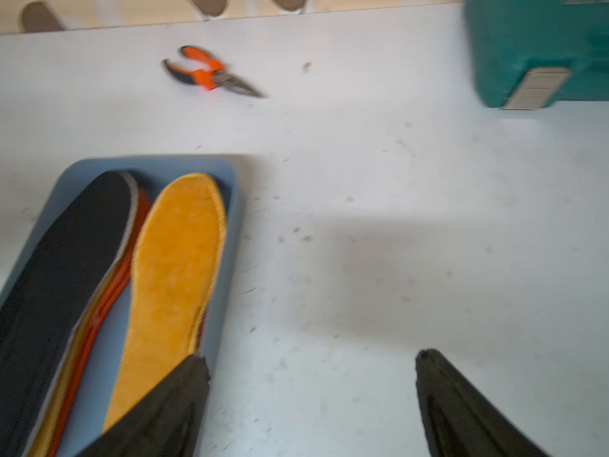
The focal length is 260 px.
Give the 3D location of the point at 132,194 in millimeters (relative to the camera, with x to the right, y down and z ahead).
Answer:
(-162, -30, 242)

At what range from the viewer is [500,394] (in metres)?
0.18

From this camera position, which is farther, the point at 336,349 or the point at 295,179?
the point at 295,179

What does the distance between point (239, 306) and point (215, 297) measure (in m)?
0.03

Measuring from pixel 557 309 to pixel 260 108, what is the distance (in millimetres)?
340

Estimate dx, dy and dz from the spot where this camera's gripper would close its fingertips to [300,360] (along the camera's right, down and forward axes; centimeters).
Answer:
(-0.4, 4.8, 10.8)

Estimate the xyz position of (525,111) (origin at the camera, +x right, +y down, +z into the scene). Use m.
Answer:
(0.236, -0.116, 0.266)

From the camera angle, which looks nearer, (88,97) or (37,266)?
(37,266)

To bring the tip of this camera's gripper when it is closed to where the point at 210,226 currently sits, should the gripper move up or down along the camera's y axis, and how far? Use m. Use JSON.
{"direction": "up", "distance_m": 0.051}

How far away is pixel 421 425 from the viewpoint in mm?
180

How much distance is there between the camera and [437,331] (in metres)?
0.20

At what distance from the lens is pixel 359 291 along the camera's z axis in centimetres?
21.9

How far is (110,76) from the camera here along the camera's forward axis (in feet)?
1.24

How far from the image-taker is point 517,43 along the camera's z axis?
0.776 feet

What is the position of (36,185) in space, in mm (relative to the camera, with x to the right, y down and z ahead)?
(-322, -48, 310)

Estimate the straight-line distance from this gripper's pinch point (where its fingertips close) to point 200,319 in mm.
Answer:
122

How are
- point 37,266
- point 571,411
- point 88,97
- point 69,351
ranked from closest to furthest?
point 571,411, point 69,351, point 37,266, point 88,97

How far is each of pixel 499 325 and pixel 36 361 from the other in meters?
0.35

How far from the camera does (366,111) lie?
11.64 inches

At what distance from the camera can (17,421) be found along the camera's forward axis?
0.18 meters

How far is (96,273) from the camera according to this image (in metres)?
0.21

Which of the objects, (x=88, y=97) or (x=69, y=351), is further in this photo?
(x=88, y=97)

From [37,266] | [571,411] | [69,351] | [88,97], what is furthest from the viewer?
[88,97]

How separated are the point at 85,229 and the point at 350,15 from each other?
42.1 cm

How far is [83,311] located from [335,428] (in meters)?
0.21

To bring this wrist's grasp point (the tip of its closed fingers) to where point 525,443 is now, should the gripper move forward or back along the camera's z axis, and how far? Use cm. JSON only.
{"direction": "back", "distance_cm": 3.7}

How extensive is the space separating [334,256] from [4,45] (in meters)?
0.68
